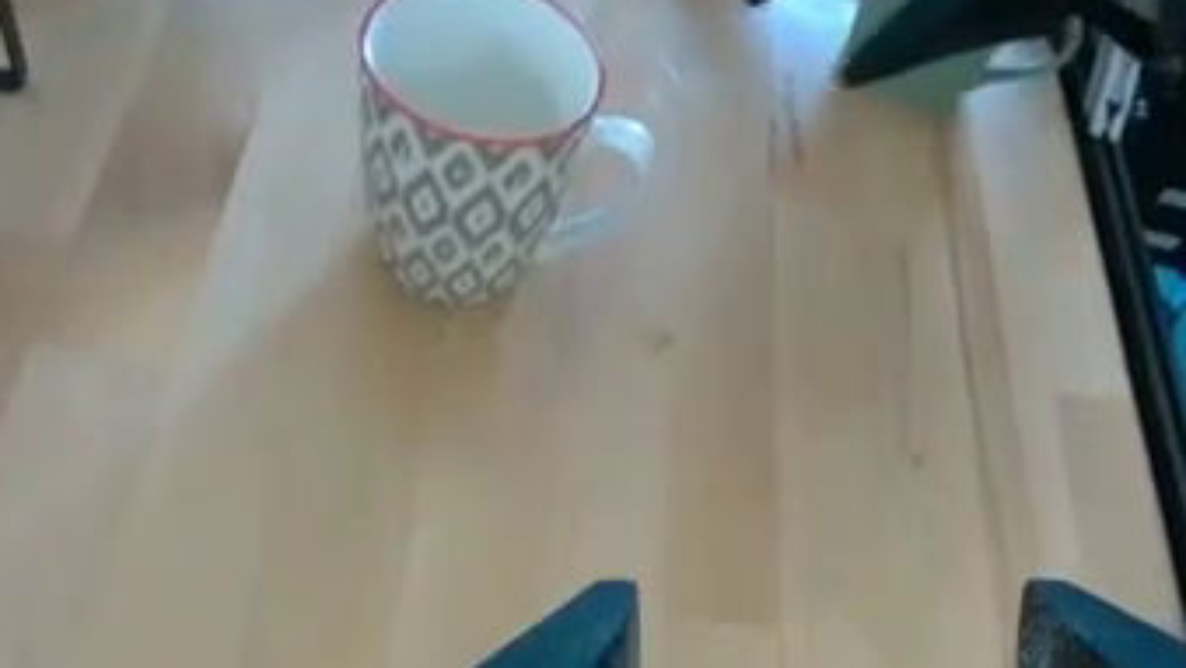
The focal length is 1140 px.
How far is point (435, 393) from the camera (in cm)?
44.2
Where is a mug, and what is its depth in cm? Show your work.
Location: (481, 61)
Opposite edges: (367, 195), (594, 49)
Apparent span = sqrt((594 - 367)**2 + (195 - 49)**2) = 270 px
Actual span ~ 10.0 cm
Depth = focal length * actual span / apparent span = 1140 * 10.0 / 270 = 42.2 cm
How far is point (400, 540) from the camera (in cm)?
40.7
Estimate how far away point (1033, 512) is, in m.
0.51
